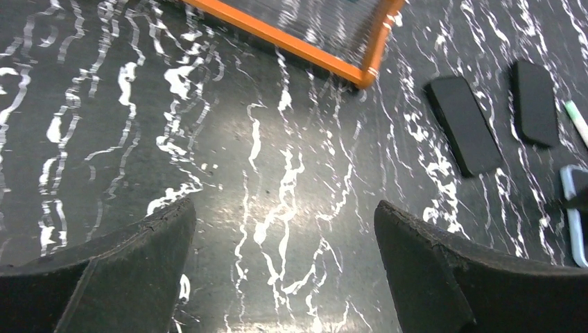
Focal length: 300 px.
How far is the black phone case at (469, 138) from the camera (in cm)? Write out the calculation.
Physical span: about 14.7 cm
Endpoints: (442, 78), (485, 172)
Apparent span = sqrt((485 - 442)^2 + (172 - 78)^2) = 103 px
Distance from the camera = focal length * physical span / apparent span = 300 * 14.7 / 103 = 42.8 cm
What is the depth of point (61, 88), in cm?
30.2
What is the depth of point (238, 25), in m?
0.357
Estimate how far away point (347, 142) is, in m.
0.374
